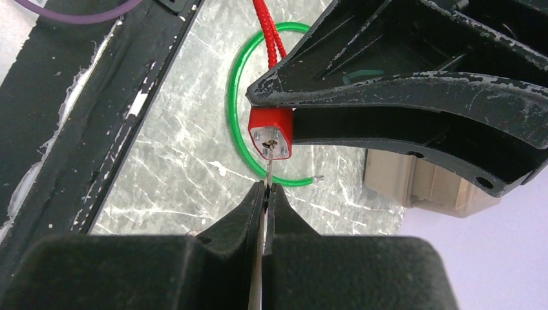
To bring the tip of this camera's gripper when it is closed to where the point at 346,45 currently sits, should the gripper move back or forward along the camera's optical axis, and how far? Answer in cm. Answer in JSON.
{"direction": "back", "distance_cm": 2.5}

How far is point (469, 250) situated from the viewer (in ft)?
2.12

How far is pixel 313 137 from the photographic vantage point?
0.16 meters

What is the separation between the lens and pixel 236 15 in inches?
15.39

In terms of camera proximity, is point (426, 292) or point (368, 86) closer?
point (426, 292)

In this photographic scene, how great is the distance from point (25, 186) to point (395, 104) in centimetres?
35.8

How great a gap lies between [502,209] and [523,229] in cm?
5.4

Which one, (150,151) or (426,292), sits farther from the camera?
(150,151)

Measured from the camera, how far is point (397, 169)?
54.7 centimetres

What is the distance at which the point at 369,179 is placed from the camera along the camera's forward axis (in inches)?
24.12

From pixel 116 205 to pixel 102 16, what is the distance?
0.697 ft

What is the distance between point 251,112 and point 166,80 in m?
0.25

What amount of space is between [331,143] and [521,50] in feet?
0.30

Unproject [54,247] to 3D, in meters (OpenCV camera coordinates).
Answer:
(-0.026, 0.011, 0.033)

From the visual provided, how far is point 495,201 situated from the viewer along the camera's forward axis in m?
0.55

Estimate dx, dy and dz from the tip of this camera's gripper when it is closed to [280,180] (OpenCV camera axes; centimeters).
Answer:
(0.9, 2.8, 33.8)

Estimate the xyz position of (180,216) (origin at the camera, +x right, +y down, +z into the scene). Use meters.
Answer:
(-0.139, 0.089, 0.395)

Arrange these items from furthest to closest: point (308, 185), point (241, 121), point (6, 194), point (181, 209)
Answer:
point (308, 185)
point (241, 121)
point (181, 209)
point (6, 194)

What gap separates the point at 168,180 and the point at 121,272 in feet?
1.21

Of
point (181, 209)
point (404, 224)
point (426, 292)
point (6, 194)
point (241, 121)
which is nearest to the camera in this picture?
point (426, 292)

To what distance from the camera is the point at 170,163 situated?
373mm

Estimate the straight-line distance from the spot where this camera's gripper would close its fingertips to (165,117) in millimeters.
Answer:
261

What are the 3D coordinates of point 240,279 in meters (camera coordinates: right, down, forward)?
(-0.007, 0.024, 0.054)

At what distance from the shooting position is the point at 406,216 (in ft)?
2.55

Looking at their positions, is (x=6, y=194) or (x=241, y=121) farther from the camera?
(x=241, y=121)

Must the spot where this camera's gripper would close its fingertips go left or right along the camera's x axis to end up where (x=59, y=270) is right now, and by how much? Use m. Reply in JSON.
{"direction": "left", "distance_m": 0.019}

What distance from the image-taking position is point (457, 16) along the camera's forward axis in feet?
0.32
